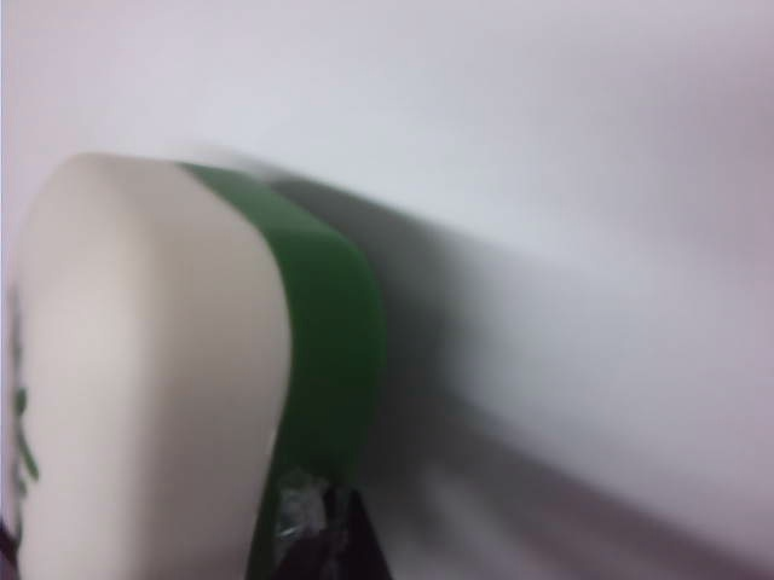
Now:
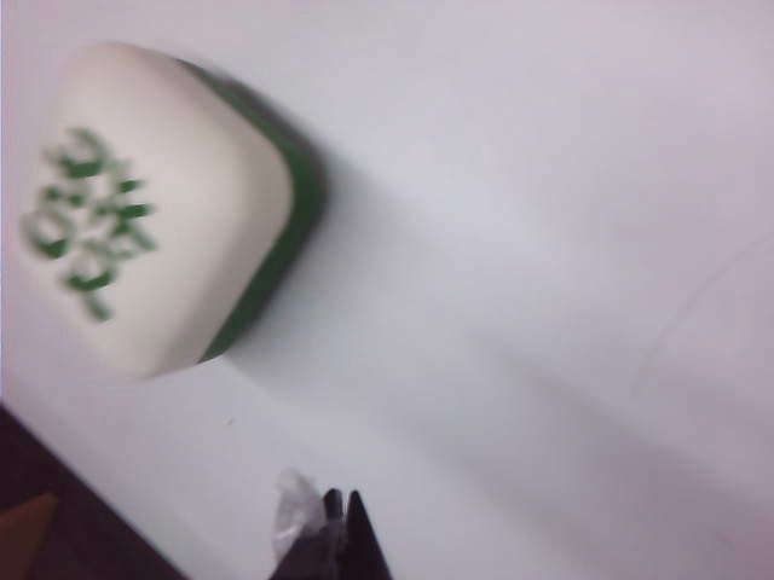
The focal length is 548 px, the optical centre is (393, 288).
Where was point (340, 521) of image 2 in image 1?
on the gripper
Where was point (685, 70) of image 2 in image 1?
out of view
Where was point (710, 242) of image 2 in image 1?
out of view
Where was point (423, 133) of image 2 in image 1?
[380, 168]
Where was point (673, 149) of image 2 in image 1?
out of view
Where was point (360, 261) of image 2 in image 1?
hidden
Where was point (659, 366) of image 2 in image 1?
out of view
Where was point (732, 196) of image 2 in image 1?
out of view
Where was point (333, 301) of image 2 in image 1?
hidden
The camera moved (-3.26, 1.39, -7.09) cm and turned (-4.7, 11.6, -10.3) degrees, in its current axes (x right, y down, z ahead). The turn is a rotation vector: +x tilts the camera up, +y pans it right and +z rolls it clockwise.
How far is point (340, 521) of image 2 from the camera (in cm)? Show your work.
Match in image 1: it moves with the camera, so can't triangulate
Depth: about 8.9 cm
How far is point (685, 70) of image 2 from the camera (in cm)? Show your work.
Match in image 1: out of view, so can't triangulate
Depth: about 15.7 cm
